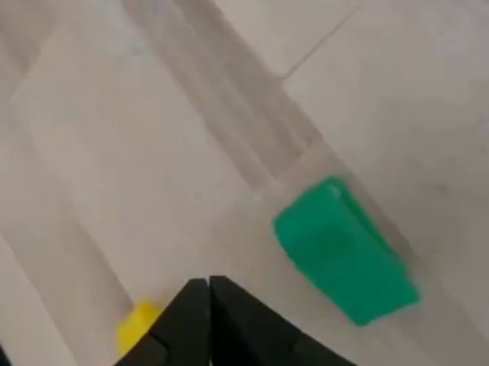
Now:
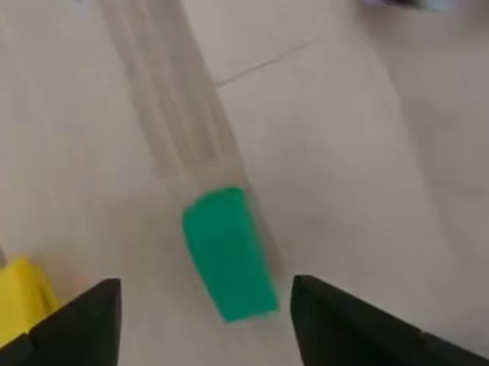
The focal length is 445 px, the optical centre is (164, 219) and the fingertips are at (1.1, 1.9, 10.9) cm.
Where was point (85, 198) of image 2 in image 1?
[187, 230]
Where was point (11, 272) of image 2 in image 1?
[138, 312]
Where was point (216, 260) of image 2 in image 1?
[322, 258]
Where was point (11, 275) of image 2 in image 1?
[138, 314]
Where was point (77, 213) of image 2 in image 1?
[184, 246]
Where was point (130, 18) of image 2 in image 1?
[181, 47]
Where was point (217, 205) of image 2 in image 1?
[308, 200]
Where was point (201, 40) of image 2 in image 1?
[251, 42]
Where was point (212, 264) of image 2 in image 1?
[319, 263]
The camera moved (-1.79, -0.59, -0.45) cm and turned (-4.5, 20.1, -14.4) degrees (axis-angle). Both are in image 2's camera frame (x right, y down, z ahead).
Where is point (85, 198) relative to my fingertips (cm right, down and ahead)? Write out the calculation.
In image 1: (187, 230)
Lens distortion: small
Corrected for the turn = (187, 230) rotated by (4.5, -20.1, 14.4) degrees = (29, 180)
Shift in x = 29 − 85 = -56 px
Pixels from centre = 29 − 164 = -135 px
Depth = (focal length × move right − pixels from centre × move ahead) ÷ shift = (445 × (-1.79) − (-135) × (-0.45)) ÷ (-56) = (-796.55 − 60.75) ÷ (-56) = -857.3 ÷ (-56) = 15.3 cm
Right of the camera = (x − centre x) × depth ÷ focal length = (85 − 164) × 15.3 ÷ 445 = -2.7 cm
Down from the camera = (y − centre y) × depth ÷ focal length = (198 − 219) × 15.3 ÷ 445 = -0.7 cm
Offset = (right, down, depth) − fingertips = (-2.7, -0.7, 15.3) − (1.1, 1.9, 10.9) = (-3.8, -2.6, 4.4) cm
Is that point where the fingertips would close? no
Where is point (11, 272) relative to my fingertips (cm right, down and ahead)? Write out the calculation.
In image 1: (138, 312)
Lens distortion: small
Corrected for the turn = (138, 312) rotated by (4.5, -20.1, 14.4) degrees = (-47, 252)
Shift in x = -47 − 11 = -58 px
Pixels from centre = -47 − 164 = -211 px
Depth = (focal length × move right − pixels from centre × move ahead) ÷ shift = (445 × (-1.79) − (-211) × (-0.45)) ÷ (-58) = (-796.55 − 94.95) ÷ (-58) = -891.5 ÷ (-58) = 15.4 cm
Right of the camera = (x − centre x) × depth ÷ focal length = (11 − 164) × 15.4 ÷ 445 = -5.3 cm
Down from the camera = (y − centre y) × depth ÷ focal length = (272 − 219) × 15.4 ÷ 445 = 1.8 cm
Offset = (right, down, depth) − fingertips = (-5.3, 1.8, 15.4) − (1.1, 1.9, 10.9) = (-6.4, -0.1, 4.5) cm
Is that point where the fingertips would close? no
